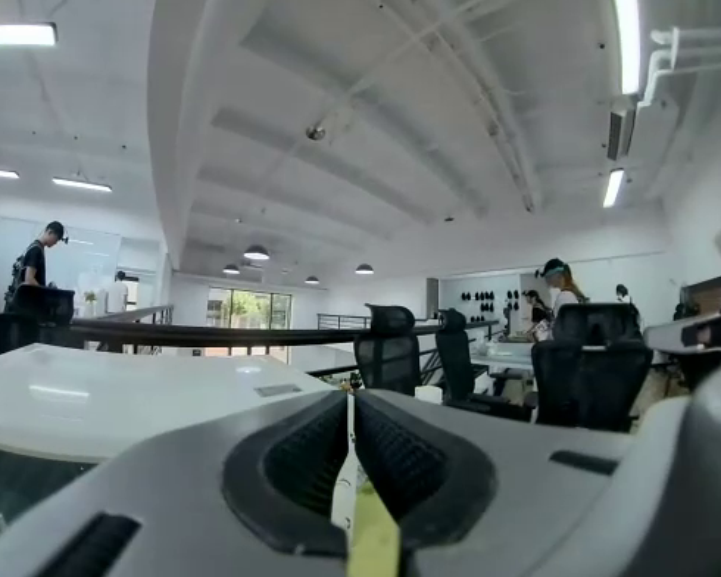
What is the distance between the camera and the point at (283, 225)? Use a full sentence. Relative to the camera, the point at (283, 225) sits at a depth of 16.7 feet.
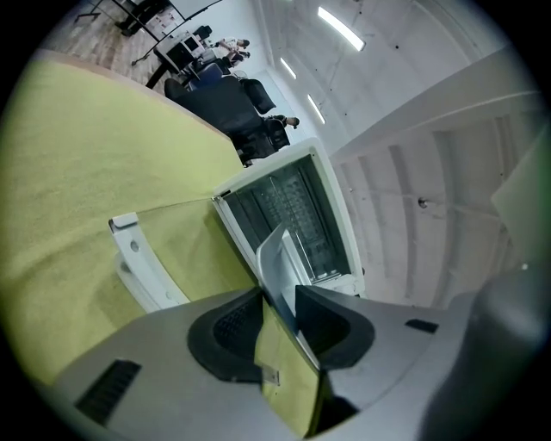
What is the distance between the camera and the point at (202, 139)? Use a full sentence. Relative to the camera, the point at (202, 139) sits at a depth of 1.1 feet.
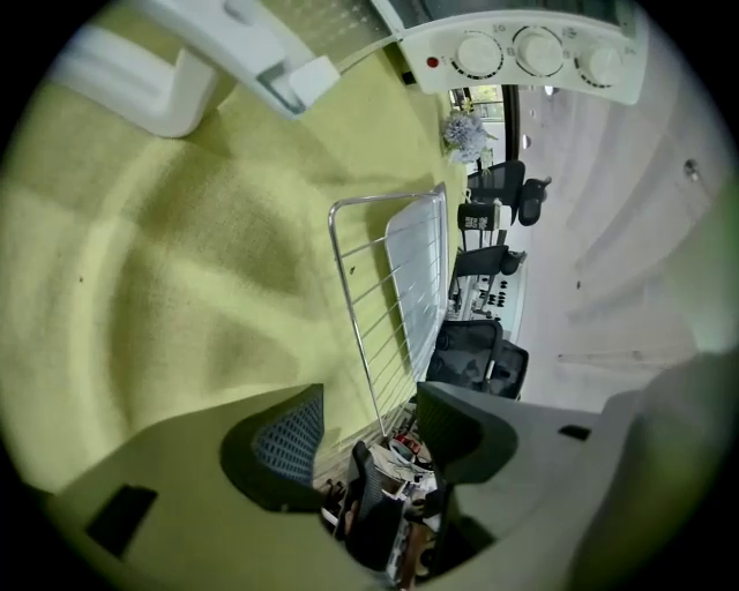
What is the distance between the camera and the tray near (422, 260)? Use a full sentence. Relative to the camera, the tray near (422, 260) sits at a depth of 0.9 feet.
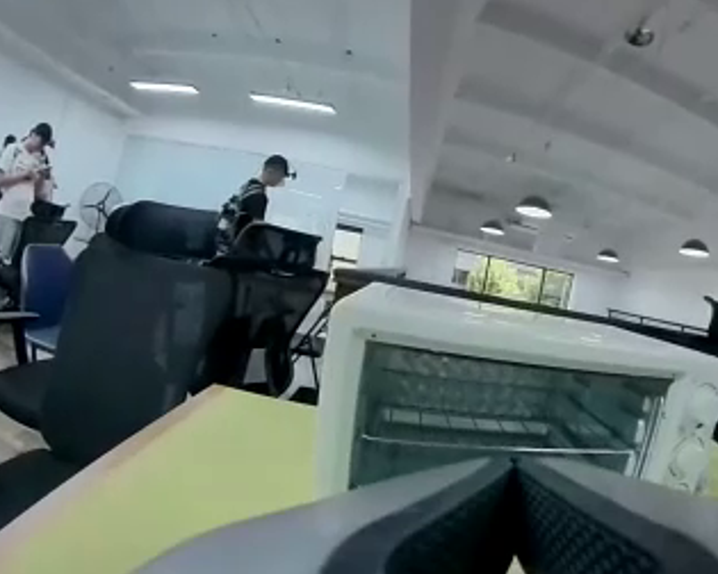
What is the distance between the camera and the toaster oven near (500, 402)? Use a full sentence. Relative to the camera, the toaster oven near (500, 402) sits at a depth of 1.7 feet.
